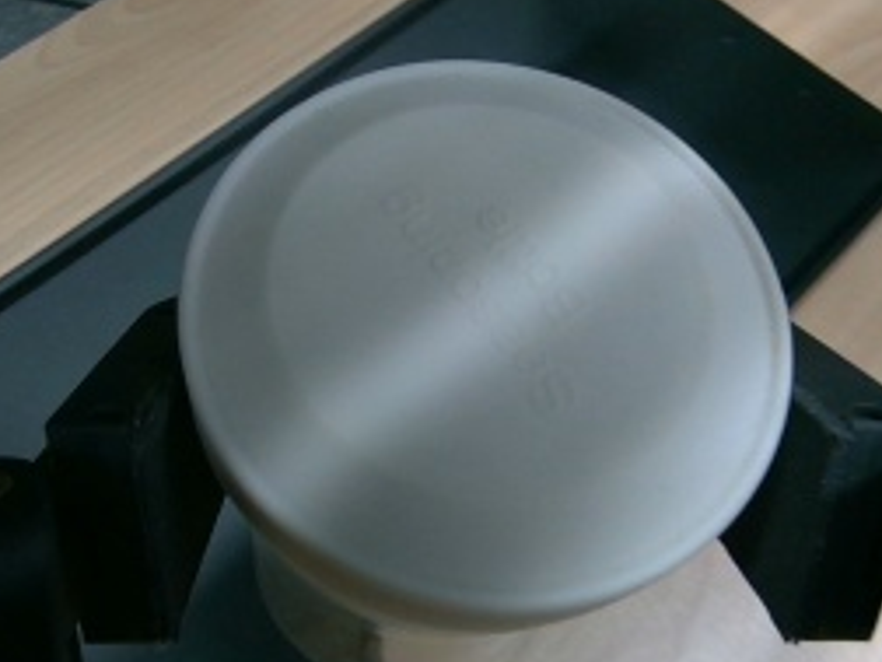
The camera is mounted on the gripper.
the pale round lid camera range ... 81 mm.
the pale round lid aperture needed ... 67 mm.
